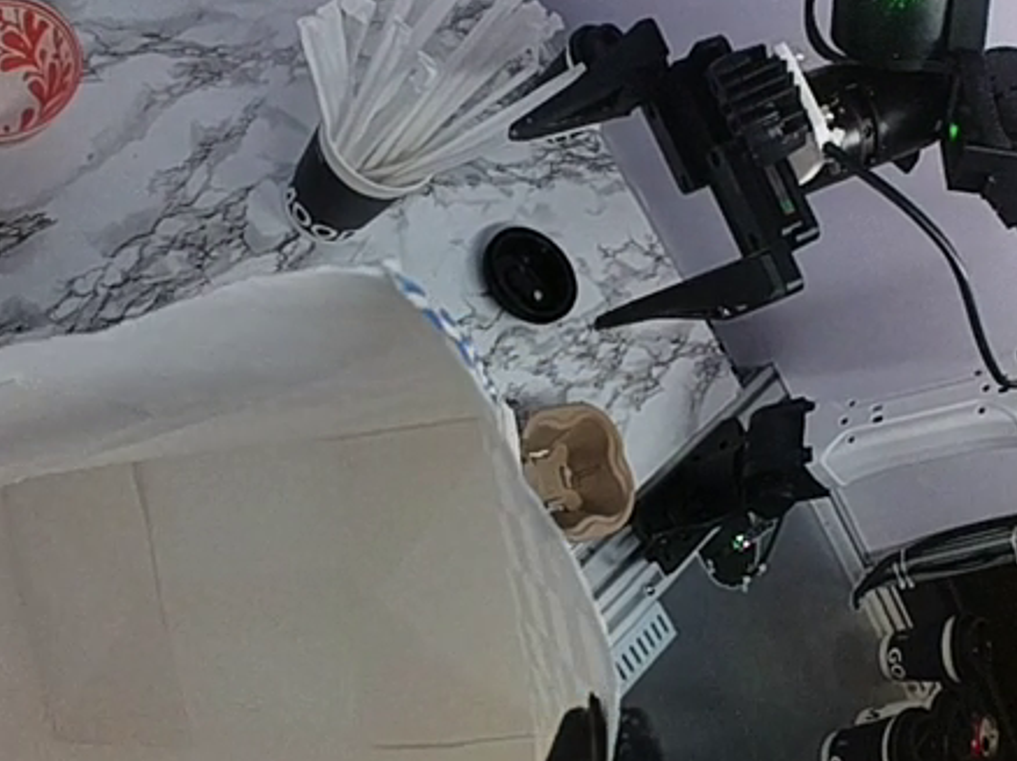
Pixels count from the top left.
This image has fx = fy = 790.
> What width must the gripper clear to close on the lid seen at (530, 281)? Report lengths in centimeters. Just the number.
9.0
